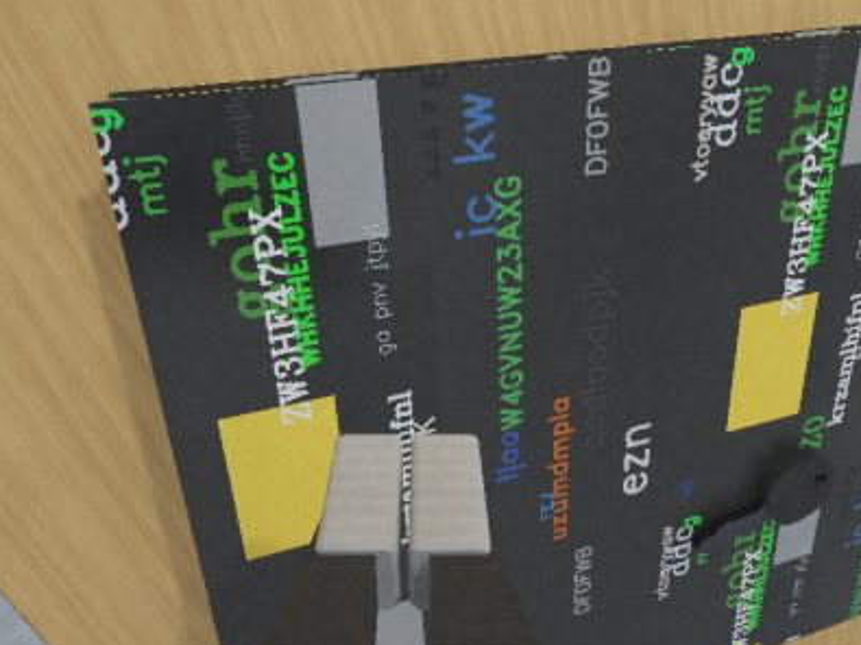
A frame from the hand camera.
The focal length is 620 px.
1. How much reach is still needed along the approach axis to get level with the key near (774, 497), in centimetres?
5.4
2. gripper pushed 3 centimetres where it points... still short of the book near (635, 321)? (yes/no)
yes
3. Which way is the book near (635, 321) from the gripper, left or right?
right
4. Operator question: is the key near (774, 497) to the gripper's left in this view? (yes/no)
no
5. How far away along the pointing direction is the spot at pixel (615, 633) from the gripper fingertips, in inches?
1.8
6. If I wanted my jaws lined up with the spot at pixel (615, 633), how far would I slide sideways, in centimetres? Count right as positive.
5.0
